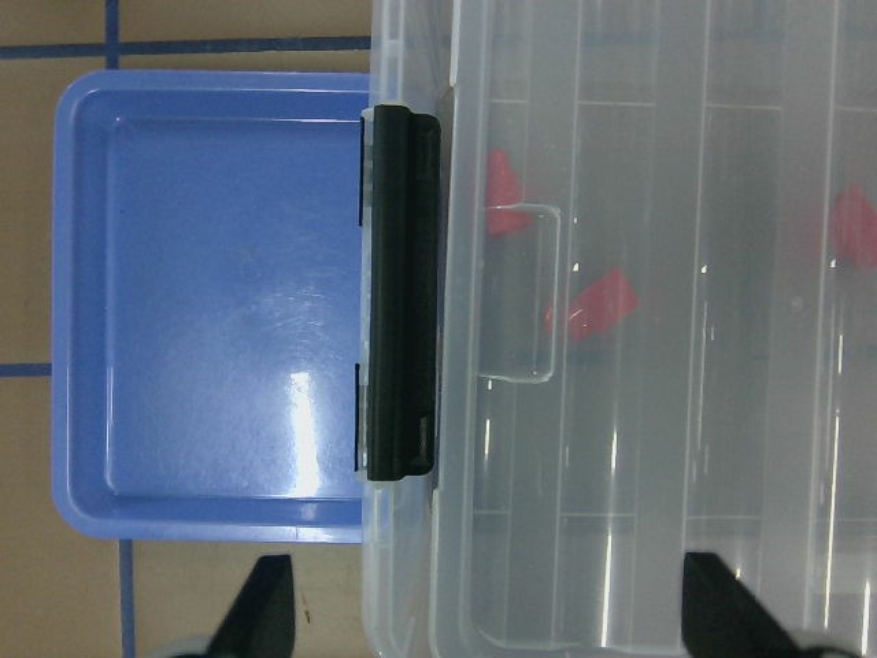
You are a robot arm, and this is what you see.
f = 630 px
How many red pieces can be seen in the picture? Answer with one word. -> Three
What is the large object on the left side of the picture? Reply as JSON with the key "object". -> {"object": "blue tray"}
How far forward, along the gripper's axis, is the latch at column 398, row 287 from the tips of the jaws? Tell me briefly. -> Around 0.144m to go.
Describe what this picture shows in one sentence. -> A clear plastic box with a black latch and some red pieces inside sits next to a blue tray on a brown surface with blue lines.
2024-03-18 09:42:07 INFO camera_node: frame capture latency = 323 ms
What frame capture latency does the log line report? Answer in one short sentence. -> The frame capture latency is 323 ms.
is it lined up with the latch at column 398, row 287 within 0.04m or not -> no
